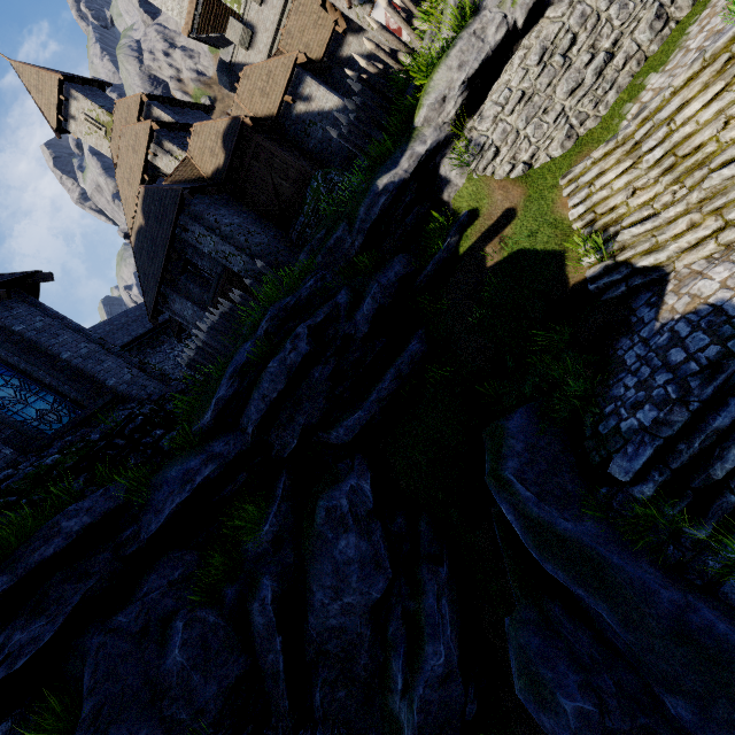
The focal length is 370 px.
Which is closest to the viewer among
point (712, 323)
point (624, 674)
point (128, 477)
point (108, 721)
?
point (624, 674)

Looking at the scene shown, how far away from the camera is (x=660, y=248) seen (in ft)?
23.6

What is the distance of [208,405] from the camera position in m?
8.98

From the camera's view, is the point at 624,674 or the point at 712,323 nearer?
the point at 624,674

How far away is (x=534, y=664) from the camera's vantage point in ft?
15.8

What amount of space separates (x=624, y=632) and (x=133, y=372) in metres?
13.2

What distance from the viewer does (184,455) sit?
8.81m

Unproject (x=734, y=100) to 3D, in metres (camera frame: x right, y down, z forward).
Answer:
(6.17, -4.49, 6.18)

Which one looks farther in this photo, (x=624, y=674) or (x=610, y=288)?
(x=610, y=288)

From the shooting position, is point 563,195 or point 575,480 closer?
point 575,480

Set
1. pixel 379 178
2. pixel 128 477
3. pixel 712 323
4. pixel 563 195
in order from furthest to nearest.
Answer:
pixel 379 178, pixel 563 195, pixel 128 477, pixel 712 323

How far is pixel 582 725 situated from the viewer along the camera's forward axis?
14.3ft

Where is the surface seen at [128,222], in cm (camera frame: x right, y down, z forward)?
(-1512, -917, 2320)

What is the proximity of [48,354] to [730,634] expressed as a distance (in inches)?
613

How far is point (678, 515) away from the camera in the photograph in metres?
4.64

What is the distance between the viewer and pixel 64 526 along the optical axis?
696 centimetres

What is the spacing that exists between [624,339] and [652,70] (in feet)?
21.6

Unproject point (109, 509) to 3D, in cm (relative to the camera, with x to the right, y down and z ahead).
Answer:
(-534, 294, 761)

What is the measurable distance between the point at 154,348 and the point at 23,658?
26.2 m

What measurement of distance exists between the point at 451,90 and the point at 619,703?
12.6 m

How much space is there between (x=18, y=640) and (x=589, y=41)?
657 inches

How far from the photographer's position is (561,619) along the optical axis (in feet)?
17.0

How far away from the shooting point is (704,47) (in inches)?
278
